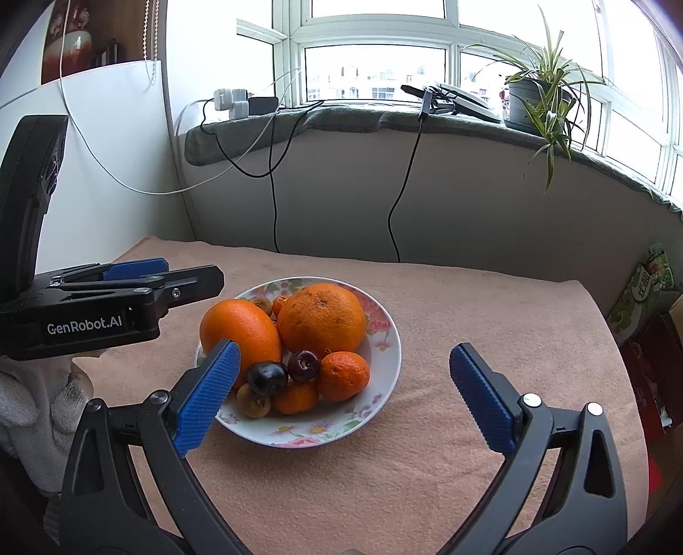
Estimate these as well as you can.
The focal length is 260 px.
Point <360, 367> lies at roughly 6.9 inches from the camera.
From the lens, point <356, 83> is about 39.0 inches away.
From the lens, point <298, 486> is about 5.3 inches away.
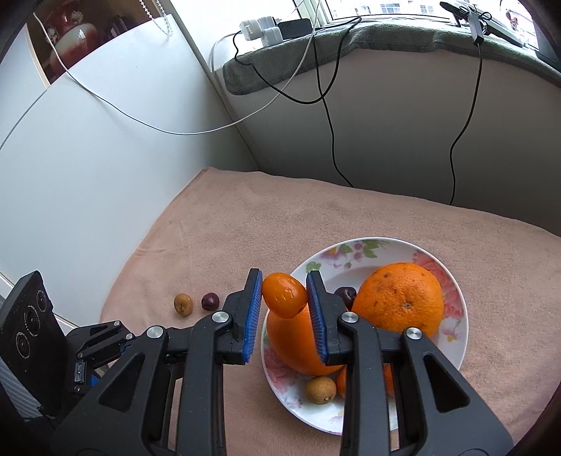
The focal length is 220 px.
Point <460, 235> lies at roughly 7.1 inches from the camera.
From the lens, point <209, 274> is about 11.1 inches away.
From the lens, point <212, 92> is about 17.2 inches away.
